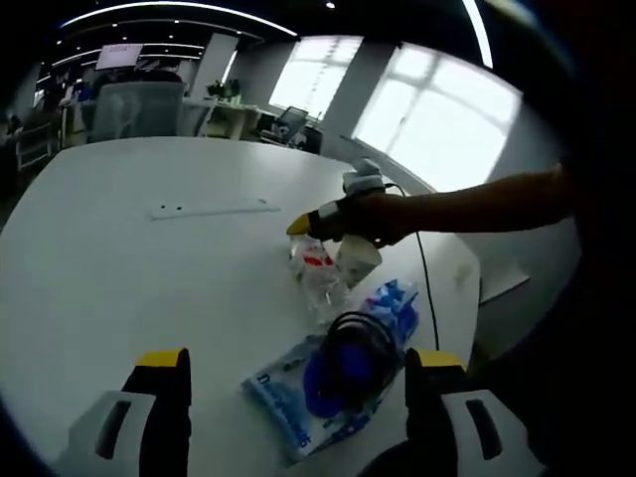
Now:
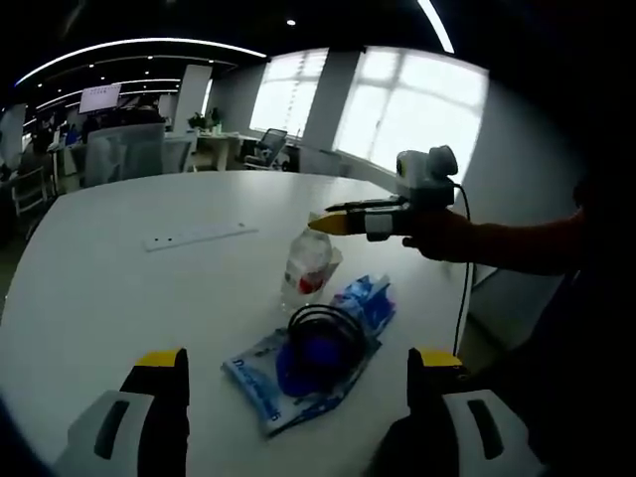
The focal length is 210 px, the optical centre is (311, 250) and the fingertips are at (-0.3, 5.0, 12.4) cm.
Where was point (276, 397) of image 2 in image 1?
[305, 420]
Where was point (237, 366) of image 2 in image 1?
[262, 383]
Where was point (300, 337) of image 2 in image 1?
[333, 348]
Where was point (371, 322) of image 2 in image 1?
[401, 333]
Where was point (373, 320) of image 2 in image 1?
[402, 331]
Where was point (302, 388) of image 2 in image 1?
[332, 407]
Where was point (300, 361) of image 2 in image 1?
[332, 376]
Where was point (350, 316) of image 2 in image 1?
[383, 326]
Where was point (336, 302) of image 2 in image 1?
[367, 308]
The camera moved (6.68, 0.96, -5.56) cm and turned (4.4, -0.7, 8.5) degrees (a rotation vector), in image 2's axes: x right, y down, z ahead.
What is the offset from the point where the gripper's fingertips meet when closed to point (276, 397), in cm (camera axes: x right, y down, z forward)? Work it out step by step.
Same point in image 1: (305, 420)
Lens distortion: too large to triangulate
Estimated depth ≈ 21.4 cm
Right of the camera ≈ -4.4 cm
Down from the camera ≈ 18.4 cm
From the fingertips = (right, down, depth) - fingertips = (-4.4, 18.4, 21.4) - (-0.3, 5.0, 12.4) = (-4.1, 13.4, 9.0) cm
Would the fingertips close on that exact spot? no
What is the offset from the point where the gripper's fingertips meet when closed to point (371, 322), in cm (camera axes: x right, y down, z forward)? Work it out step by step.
Same point in image 1: (401, 333)
Lens distortion: too large to triangulate
Estimated depth ≈ 35.1 cm
Right of the camera ≈ 10.7 cm
Down from the camera ≈ 12.8 cm
From the fingertips = (right, down, depth) - fingertips = (10.7, 12.8, 35.1) - (-0.3, 5.0, 12.4) = (11.0, 7.8, 22.7) cm
Would the fingertips close on that exact spot? no
